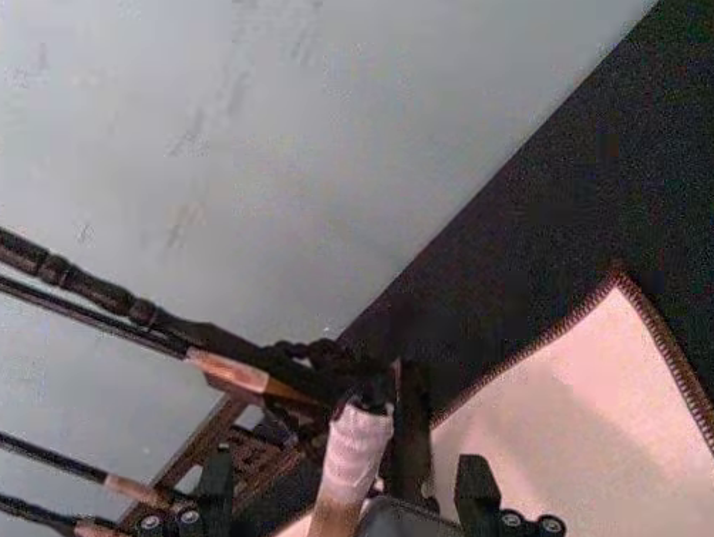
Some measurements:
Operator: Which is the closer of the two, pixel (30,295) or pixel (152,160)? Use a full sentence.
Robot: Checking pixel (30,295) against pixel (152,160), the one with less depth is pixel (30,295).
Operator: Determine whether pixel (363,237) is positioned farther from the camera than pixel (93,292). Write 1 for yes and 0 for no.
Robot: 1
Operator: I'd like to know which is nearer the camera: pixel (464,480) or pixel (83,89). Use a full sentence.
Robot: In this photo, of pixel (464,480) and pixel (83,89), the one closer to the camera is pixel (464,480).
